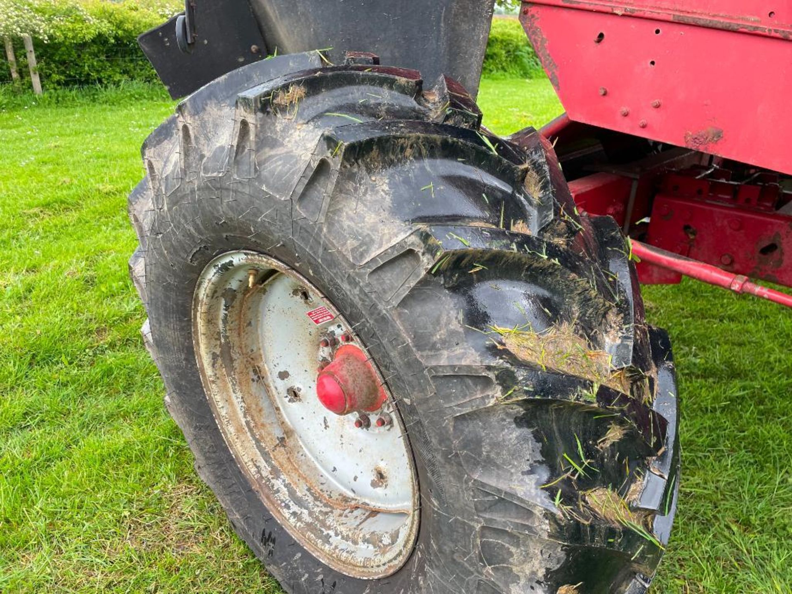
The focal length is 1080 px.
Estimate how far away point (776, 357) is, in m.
2.75
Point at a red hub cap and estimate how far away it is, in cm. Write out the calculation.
Pixel: (349, 383)
Opposite edges: (336, 351), (364, 411)
Size in the image = sqrt((364 - 336)**2 + (411 - 351)**2) = 66 px
True size ~ 10.8 cm
Distance from the camera = focal length * true size / size in the image = 1080 * 10.8 / 66 = 176.7 cm
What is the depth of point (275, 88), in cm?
160.4
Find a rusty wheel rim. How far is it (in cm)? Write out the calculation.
Pixel: (290, 417)
Opposite edges: (216, 258), (387, 574)
Size in the image = sqrt((387 - 216)**2 + (574 - 258)**2) = 359 px
True size ~ 65.4 cm
Distance from the camera = focal length * true size / size in the image = 1080 * 65.4 / 359 = 196.7 cm
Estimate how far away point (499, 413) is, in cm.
148.0
